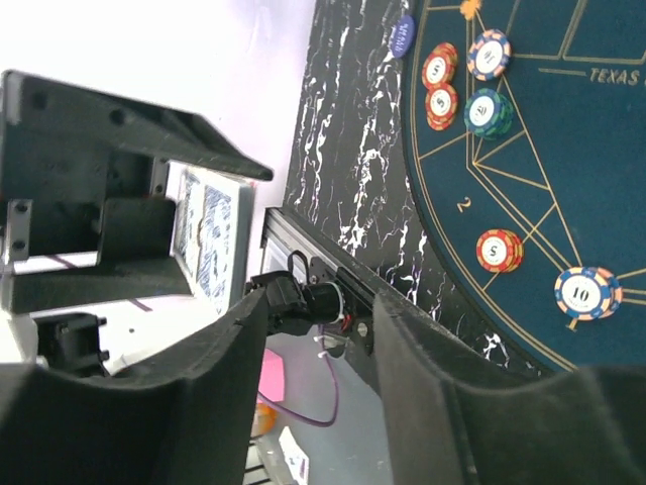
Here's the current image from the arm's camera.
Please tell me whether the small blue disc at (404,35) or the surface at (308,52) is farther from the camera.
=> The surface at (308,52).
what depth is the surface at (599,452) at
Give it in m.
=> 0.033 metres.
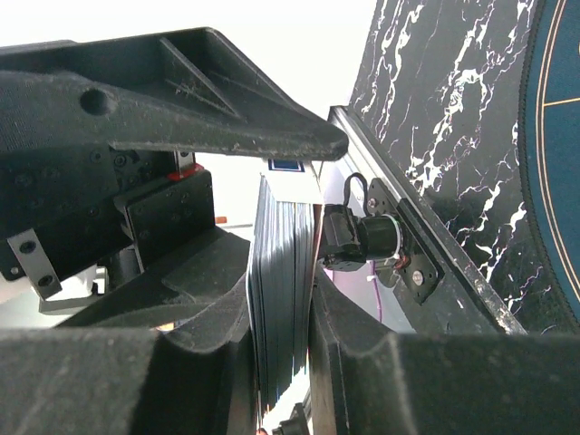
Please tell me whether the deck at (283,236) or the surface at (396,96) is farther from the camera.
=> The surface at (396,96).
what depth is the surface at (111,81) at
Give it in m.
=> 0.123 metres.
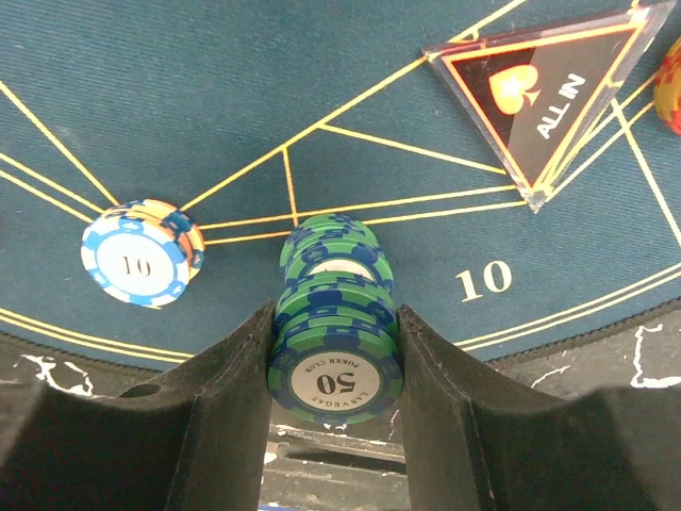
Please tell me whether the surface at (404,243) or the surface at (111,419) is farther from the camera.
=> The surface at (404,243).
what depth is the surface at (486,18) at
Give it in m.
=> 0.126 metres.
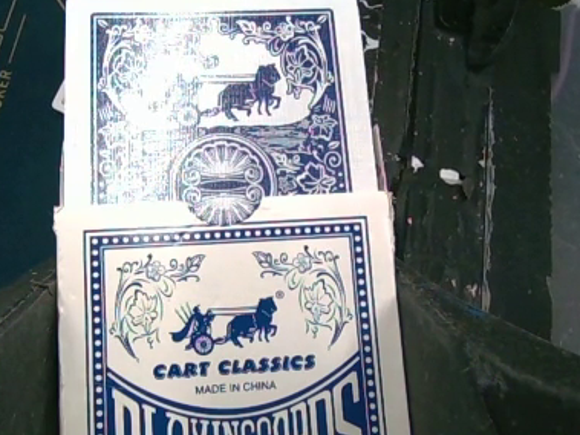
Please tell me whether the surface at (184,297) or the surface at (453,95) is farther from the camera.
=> The surface at (453,95).
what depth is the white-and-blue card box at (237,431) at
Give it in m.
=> 0.108 metres.
